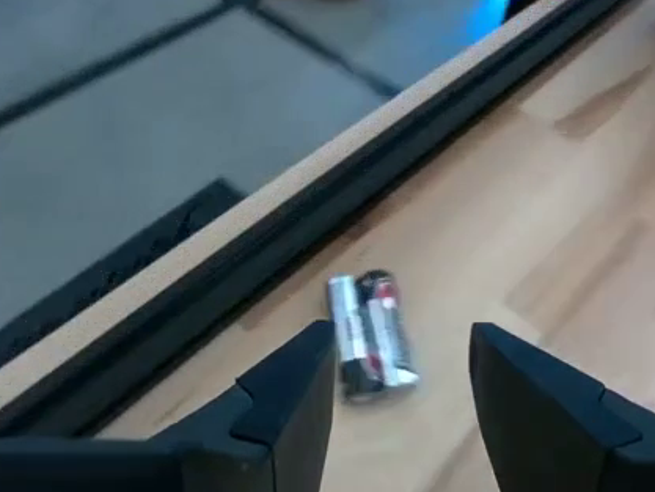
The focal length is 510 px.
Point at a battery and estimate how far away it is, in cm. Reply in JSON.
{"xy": [362, 381], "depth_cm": 18.5}
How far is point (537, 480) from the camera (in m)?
0.074
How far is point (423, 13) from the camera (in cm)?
182.9
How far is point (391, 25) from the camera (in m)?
1.770
